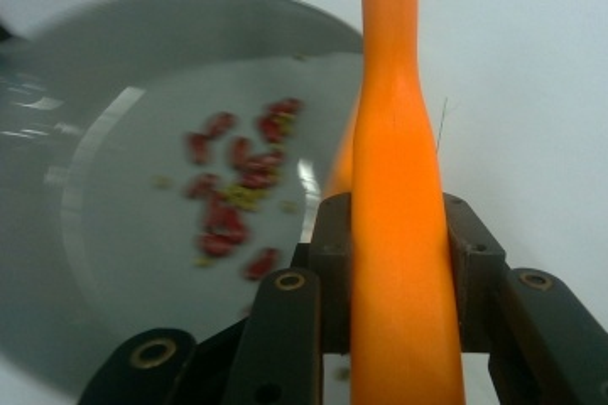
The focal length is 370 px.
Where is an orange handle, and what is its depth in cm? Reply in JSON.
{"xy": [406, 372], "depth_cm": 7.0}
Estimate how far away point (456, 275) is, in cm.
8.0
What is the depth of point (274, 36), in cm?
20.5
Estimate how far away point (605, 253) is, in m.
0.15
